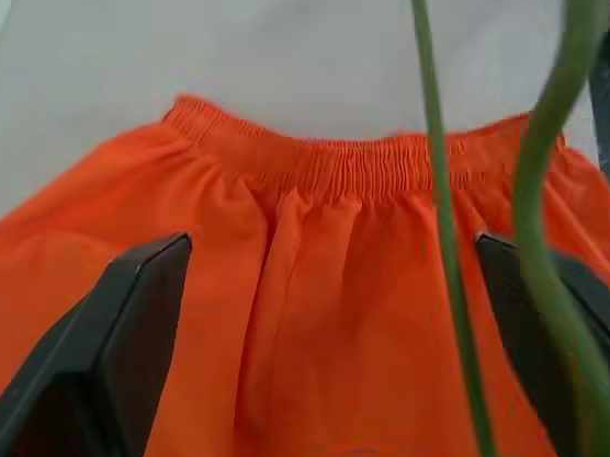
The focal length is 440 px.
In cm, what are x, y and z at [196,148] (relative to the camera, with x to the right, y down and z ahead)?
(-5.7, -4.3, 22.8)

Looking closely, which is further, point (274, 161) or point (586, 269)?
point (274, 161)

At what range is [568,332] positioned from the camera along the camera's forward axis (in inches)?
2.60

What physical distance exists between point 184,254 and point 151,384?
3.2 cm

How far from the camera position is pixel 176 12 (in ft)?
1.030

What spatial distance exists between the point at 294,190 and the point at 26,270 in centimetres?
13.0

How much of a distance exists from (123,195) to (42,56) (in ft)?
0.536

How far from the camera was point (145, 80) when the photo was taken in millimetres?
291

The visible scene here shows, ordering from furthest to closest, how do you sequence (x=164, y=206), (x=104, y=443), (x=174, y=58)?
(x=174, y=58) > (x=164, y=206) > (x=104, y=443)

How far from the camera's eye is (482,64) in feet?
1.026

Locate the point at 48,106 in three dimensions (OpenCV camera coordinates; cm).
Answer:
(-16.9, -8.1, 27.9)

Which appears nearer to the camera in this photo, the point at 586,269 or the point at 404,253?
the point at 586,269

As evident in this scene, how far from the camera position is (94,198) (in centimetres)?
20.5

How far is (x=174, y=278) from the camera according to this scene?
92 mm

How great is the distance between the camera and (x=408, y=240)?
0.219 meters

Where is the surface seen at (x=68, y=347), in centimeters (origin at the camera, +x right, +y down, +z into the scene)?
(-3.4, 1.7, 6.1)

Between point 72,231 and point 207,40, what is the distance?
17.9 cm

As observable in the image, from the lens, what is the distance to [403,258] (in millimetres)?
216

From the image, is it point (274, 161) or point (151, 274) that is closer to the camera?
point (151, 274)

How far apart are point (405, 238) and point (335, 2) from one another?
0.678ft

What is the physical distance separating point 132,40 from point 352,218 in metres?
0.213

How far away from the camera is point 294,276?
20.9 centimetres

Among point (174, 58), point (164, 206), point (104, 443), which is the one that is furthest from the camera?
point (174, 58)
